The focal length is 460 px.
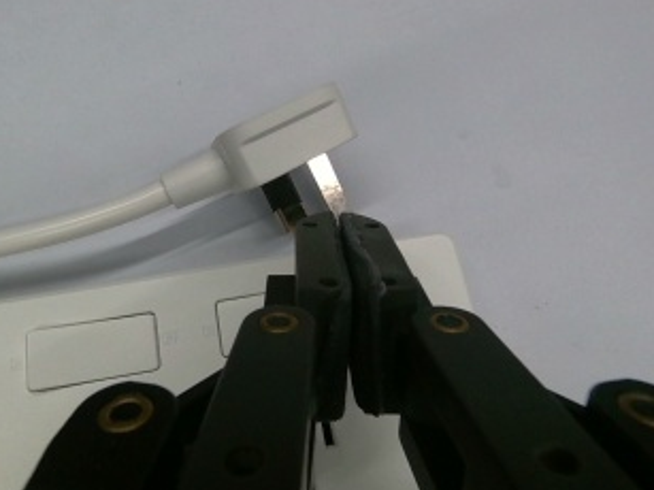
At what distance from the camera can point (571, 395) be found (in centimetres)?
13.9

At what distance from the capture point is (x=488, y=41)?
174mm

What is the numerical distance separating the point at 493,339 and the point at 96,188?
125mm

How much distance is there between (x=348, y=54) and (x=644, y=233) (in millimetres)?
118

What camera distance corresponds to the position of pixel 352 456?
0.103 metres

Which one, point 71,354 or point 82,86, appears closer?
point 71,354

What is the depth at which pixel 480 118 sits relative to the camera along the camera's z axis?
16.4 centimetres

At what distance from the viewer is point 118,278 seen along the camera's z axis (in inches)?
5.28

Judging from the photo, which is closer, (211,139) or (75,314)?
(75,314)

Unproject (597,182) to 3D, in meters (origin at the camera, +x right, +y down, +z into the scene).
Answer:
(0.092, -0.021, 0.162)

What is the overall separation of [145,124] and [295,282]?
3.68 inches

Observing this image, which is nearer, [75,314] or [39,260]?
[75,314]

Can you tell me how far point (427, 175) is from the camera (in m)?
0.155

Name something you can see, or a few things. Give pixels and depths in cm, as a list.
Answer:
- white plug (284, 148): 11.6 cm
- power strip (118, 346): 10.5 cm

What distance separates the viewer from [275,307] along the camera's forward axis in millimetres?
76

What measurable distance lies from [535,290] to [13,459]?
0.146 meters

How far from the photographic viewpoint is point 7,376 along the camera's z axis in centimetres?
10.1

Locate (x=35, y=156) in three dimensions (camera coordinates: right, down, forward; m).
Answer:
(-0.093, -0.028, 0.143)
